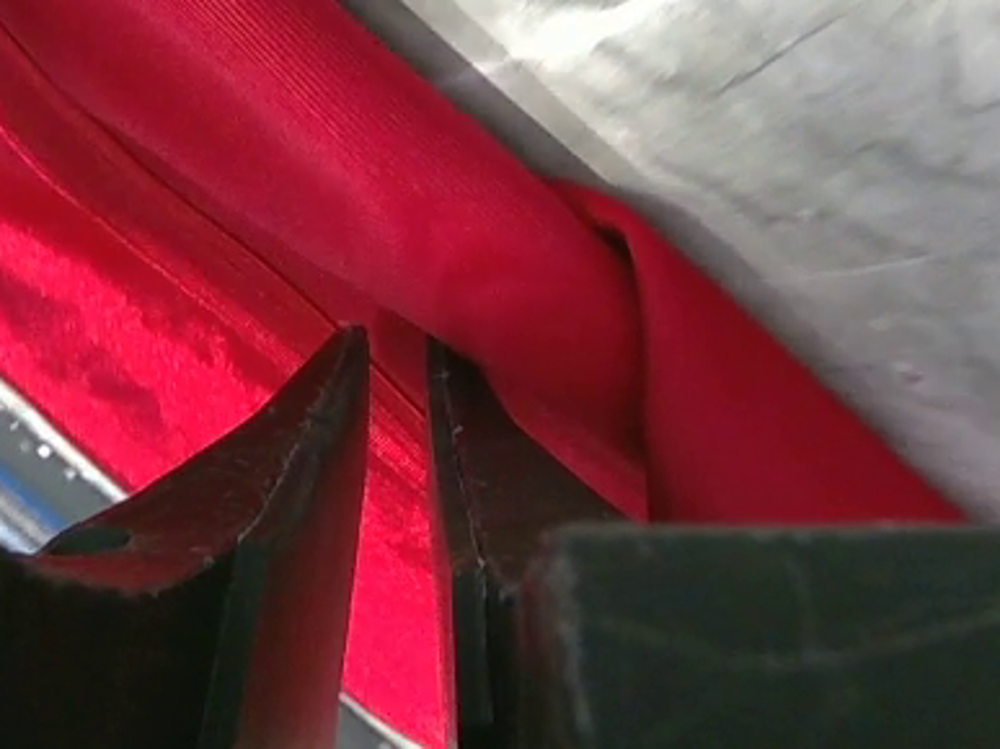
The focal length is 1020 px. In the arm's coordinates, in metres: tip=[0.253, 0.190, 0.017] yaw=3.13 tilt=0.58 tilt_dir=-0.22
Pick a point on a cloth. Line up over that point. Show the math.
Cloth: pixel (104, 122)
Where the gripper would land: (394, 357)
Error right in the image ≈ -0.052 m
Error up in the image ≈ 0.022 m
Image right, in the arm's axes = (cos(yaw), sin(yaw)) = (cos(3.13), sin(3.13)) = (-1.000, 0.012)
Image up, in the arm's axes = (-sin(yaw), cos(yaw)) = (-0.012, -1.000)
Move = error right × image right + error up × image up = -0.052 × (-1.000, 0.012) + 0.022 × (-0.012, -1.000) = (0.052, -0.023) m
New position = tip + move = (0.253, 0.190) + (0.052, -0.023) = (0.305, 0.167) m
Distance to move = √(0.052² + (-0.023)²) = 0.057 m
Lined up before moving (within 0.02 m)? 0.057 ≥ 0.02, so no
